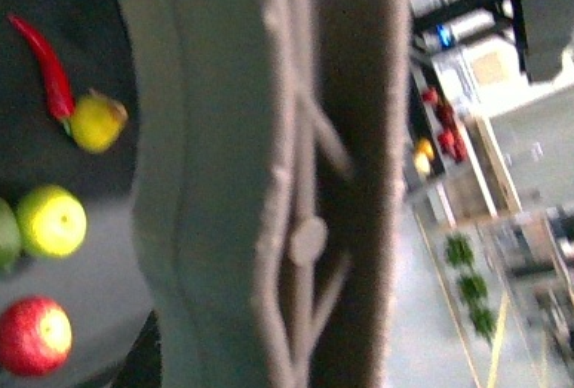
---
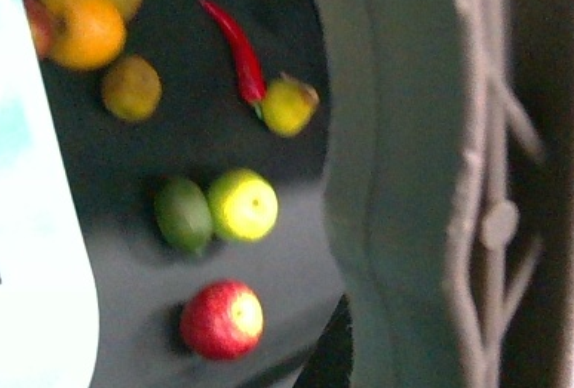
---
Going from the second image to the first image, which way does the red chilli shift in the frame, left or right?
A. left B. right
A.
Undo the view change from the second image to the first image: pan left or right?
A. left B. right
A.
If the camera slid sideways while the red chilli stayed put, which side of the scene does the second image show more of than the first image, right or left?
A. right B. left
B.
